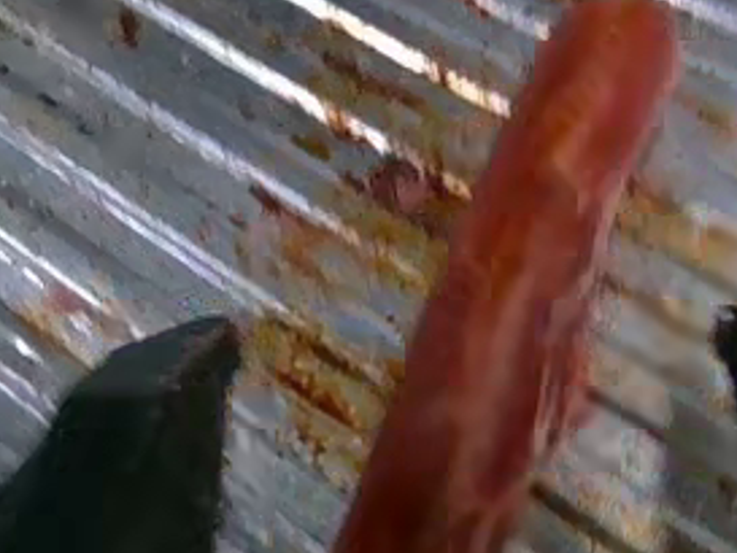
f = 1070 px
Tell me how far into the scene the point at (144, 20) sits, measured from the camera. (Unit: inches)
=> About 5.8 inches from the camera.
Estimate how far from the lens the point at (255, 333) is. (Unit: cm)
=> Depth: 12.6 centimetres.
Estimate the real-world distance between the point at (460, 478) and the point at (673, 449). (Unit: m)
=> About 0.026 metres apart.
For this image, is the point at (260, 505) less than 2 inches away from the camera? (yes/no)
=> no
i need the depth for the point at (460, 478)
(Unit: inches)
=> It's 4.0 inches away.
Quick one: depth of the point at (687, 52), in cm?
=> It's about 13.2 centimetres away.
